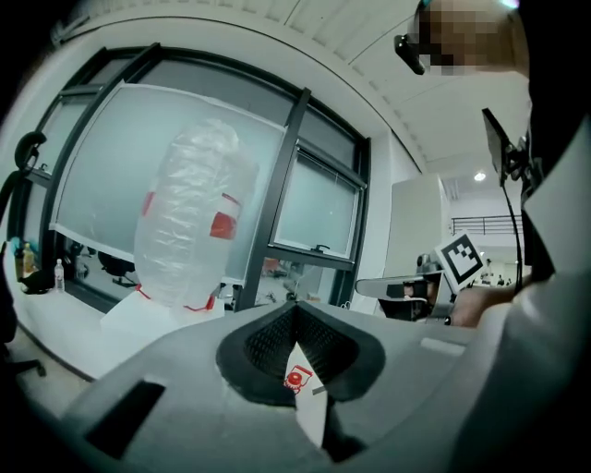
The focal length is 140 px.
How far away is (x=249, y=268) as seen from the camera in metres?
0.80

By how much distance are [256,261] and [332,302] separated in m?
1.00

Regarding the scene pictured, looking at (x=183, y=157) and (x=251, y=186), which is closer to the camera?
(x=183, y=157)

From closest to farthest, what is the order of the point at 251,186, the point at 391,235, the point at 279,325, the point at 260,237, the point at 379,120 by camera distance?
the point at 279,325
the point at 251,186
the point at 260,237
the point at 391,235
the point at 379,120

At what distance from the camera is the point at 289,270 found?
3.789 feet

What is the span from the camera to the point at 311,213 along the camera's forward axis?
1119mm

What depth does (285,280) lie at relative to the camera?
1169 mm

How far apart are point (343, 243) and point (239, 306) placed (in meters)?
1.03

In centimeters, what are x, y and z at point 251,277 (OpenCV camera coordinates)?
(-26.9, 26.5, 80.7)

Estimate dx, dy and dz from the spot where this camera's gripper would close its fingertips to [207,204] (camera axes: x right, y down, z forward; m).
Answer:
(-0.192, -0.115, 0.149)

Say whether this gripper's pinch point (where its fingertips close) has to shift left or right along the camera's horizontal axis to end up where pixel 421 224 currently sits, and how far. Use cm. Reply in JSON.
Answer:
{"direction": "right", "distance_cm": 94.2}

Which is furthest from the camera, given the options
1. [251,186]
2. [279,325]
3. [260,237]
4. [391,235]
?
[391,235]

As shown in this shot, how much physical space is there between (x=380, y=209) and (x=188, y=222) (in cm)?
141.9

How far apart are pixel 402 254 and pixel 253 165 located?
1167 mm

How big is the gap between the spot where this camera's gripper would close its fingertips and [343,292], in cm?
138.7

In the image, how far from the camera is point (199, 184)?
0.784 feet

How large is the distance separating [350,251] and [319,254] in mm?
422

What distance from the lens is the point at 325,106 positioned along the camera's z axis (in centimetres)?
118.6

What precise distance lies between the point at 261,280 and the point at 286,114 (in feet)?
4.87

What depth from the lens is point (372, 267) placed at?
1.13 meters

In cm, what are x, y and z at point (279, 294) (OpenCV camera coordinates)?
(-14.7, 53.2, 116.9)

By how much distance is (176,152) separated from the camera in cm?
20.7

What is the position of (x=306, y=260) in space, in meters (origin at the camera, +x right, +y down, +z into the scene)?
(0.075, 0.193, 1.021)

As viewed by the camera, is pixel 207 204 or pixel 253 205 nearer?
pixel 207 204

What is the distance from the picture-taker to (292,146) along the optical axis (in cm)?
94.9

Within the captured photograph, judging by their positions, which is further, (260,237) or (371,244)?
(371,244)

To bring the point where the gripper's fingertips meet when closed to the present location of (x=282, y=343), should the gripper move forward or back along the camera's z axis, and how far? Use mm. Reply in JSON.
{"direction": "back", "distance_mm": 34}
